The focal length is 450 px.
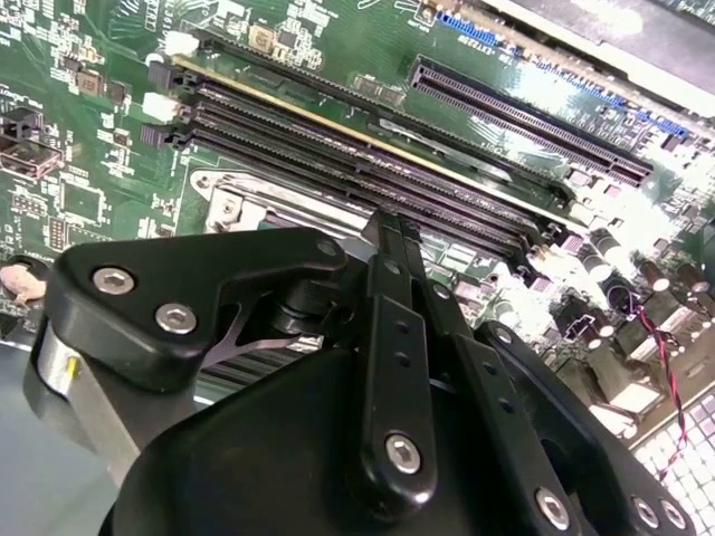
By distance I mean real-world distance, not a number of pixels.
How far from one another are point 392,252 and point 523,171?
64 mm

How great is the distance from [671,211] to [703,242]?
0.022 metres

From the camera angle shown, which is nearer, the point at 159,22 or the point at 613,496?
the point at 613,496

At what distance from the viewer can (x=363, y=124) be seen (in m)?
0.133

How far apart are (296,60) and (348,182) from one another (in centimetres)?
4.5

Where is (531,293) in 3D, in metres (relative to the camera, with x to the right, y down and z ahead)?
(0.077, 0.012, 0.194)

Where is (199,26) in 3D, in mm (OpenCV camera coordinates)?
(-50, -77, 142)

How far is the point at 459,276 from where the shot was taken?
0.187 meters

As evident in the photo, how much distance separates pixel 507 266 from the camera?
6.96 inches

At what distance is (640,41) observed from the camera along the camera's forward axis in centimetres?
7.7

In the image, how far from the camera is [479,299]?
0.644 ft

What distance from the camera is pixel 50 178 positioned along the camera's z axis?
0.571 feet

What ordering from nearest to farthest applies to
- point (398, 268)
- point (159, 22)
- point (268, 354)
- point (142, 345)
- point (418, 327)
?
point (142, 345), point (418, 327), point (398, 268), point (159, 22), point (268, 354)

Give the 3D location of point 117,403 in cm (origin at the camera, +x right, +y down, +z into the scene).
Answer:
(-3.6, 2.1, 6.6)

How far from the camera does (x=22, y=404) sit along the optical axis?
7.79 inches

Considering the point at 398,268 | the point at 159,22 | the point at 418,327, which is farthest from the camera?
the point at 159,22

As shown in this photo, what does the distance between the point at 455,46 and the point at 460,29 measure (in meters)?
0.013

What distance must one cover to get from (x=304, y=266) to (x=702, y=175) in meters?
0.154

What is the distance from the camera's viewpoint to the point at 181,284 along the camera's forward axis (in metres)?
0.078

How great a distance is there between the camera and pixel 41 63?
0.150 m

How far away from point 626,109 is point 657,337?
87 mm

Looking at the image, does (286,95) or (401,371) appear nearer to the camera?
(401,371)

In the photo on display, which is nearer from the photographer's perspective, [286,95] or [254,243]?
[254,243]
